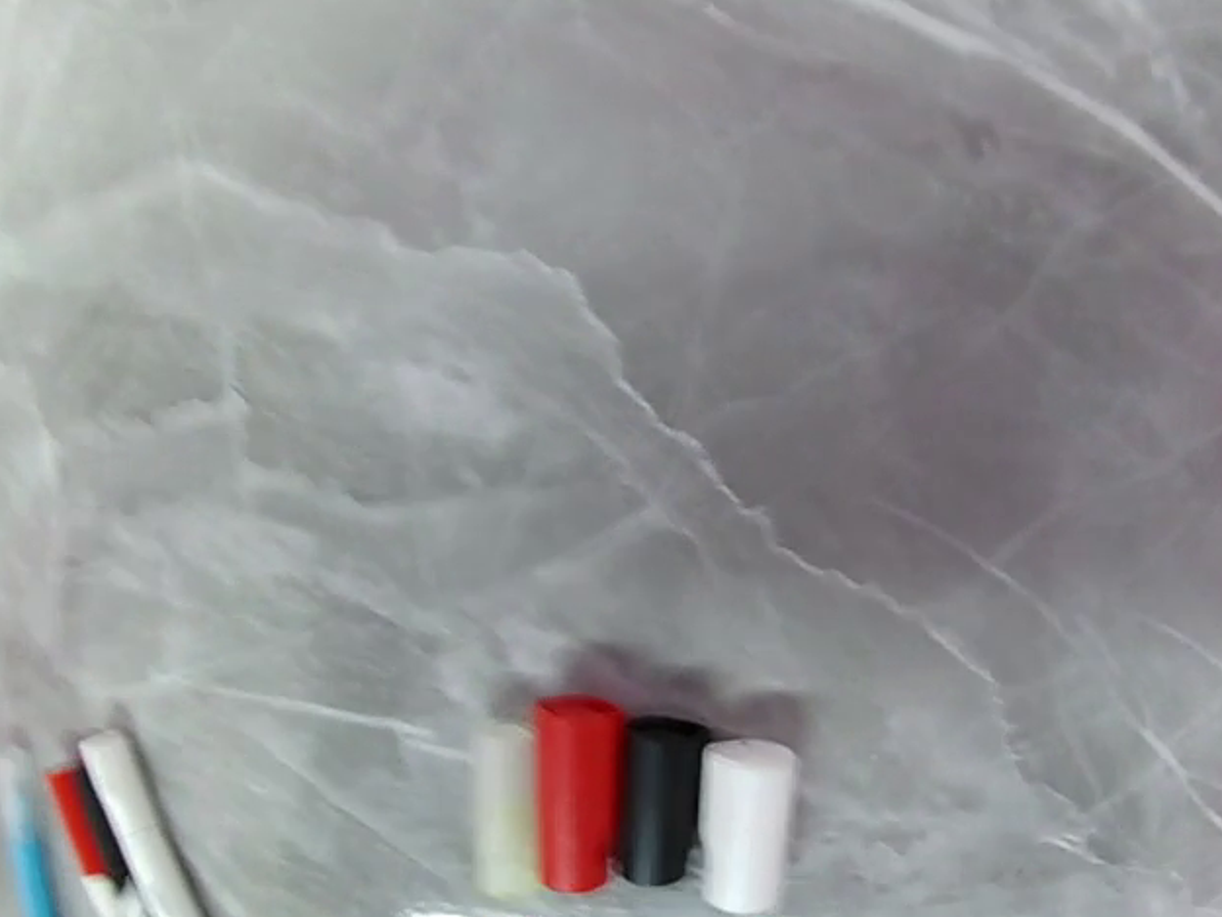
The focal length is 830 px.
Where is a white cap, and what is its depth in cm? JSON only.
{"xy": [747, 777], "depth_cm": 14.4}
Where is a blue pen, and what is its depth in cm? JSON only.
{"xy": [14, 777], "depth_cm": 22.7}
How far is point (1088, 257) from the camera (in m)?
0.134
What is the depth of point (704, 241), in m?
0.156
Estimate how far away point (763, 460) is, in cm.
15.4
